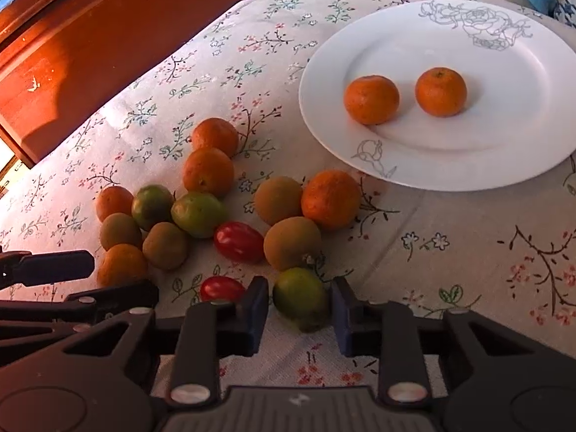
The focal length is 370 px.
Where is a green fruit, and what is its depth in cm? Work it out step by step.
Location: (301, 298)
Opposite edges: (278, 274), (326, 322)
Size in the image = √((326 − 278)² + (322 − 274)²) = 68 px
Real size ≈ 3.0 cm
Distance from the camera = focal length × real size ÷ size in the image = 370 × 3.0 ÷ 68 = 16.3 cm
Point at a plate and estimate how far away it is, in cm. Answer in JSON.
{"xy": [551, 154], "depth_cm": 15.9}
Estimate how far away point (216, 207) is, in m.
0.20
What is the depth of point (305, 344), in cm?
15.7
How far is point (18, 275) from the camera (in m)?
0.16
